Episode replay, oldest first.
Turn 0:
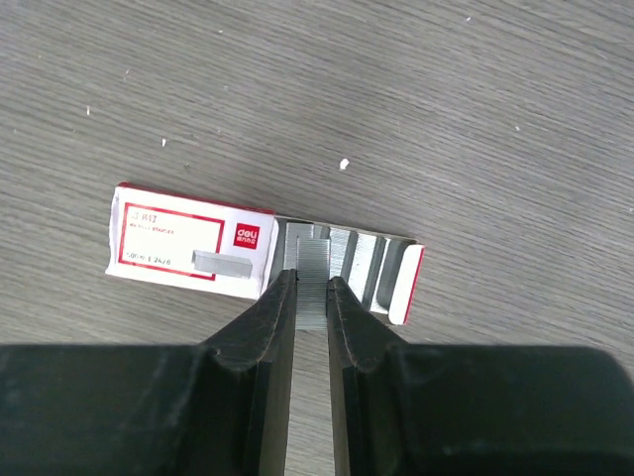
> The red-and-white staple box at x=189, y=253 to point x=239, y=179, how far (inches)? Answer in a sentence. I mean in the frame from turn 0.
A string stretched from the red-and-white staple box at x=189, y=253 to point x=239, y=179 would measure 1.5 inches.
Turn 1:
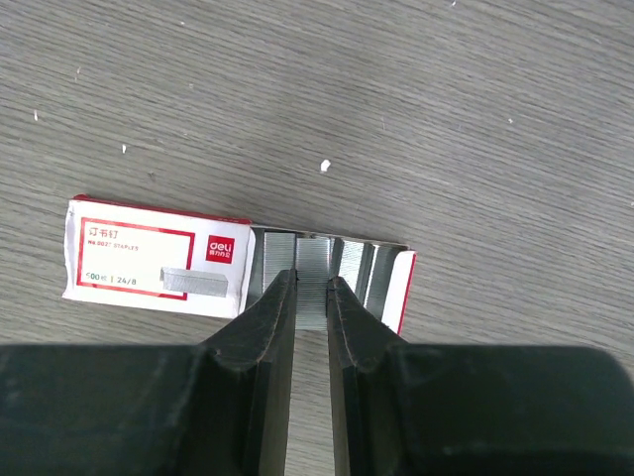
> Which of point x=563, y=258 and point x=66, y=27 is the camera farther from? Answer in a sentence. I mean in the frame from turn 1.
Between point x=563, y=258 and point x=66, y=27, the more distant from the lens is point x=563, y=258.
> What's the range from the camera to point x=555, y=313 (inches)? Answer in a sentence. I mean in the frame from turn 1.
Looking through the camera, point x=555, y=313 is about 7.0 inches away.
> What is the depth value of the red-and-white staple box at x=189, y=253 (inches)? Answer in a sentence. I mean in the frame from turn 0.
The red-and-white staple box at x=189, y=253 lies at roughly 6.5 inches from the camera.
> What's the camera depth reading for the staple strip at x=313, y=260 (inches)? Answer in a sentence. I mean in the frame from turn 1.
The z-distance from the camera to the staple strip at x=313, y=260 is 5.7 inches.
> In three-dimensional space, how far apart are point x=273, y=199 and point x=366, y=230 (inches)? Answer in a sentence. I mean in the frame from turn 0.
The distance from point x=273, y=199 to point x=366, y=230 is 1.8 inches.
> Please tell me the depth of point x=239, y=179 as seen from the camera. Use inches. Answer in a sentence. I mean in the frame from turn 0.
Point x=239, y=179 has a depth from the camera of 6.9 inches.
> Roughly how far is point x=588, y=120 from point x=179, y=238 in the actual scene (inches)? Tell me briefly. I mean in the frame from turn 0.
Straight-line distance, point x=588, y=120 to point x=179, y=238: 7.6 inches.
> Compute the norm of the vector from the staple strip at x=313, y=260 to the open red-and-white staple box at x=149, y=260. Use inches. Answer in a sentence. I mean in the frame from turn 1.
A straight line from the staple strip at x=313, y=260 to the open red-and-white staple box at x=149, y=260 would be 2.5 inches long.
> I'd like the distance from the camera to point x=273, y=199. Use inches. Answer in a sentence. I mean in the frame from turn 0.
The estimated depth of point x=273, y=199 from the camera is 6.9 inches.
